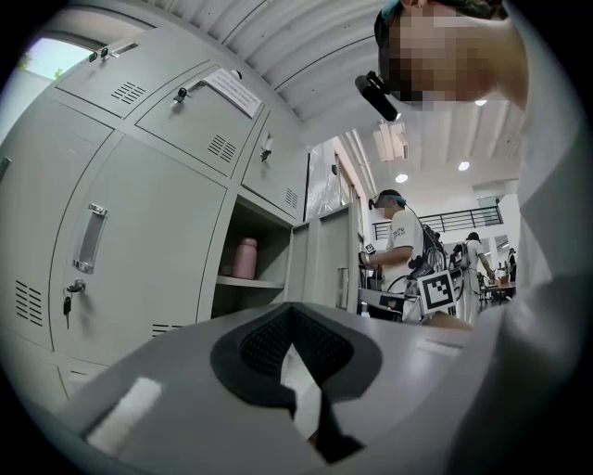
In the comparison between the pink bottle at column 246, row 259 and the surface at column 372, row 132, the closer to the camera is the pink bottle at column 246, row 259.
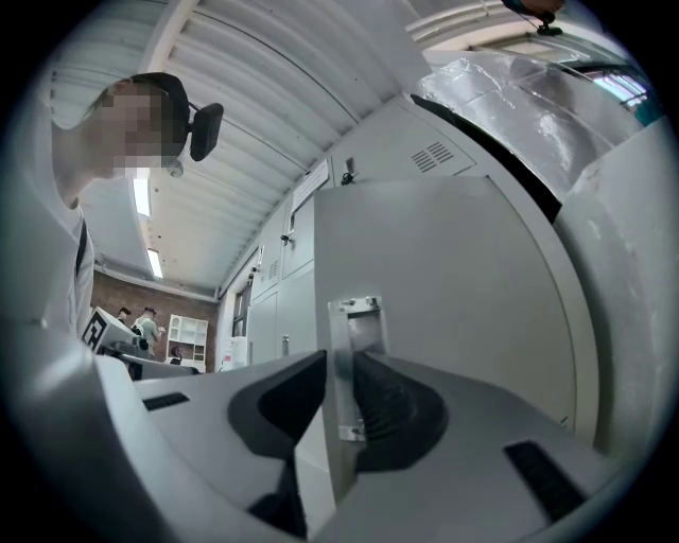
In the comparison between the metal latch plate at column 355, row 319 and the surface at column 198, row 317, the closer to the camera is the metal latch plate at column 355, row 319.
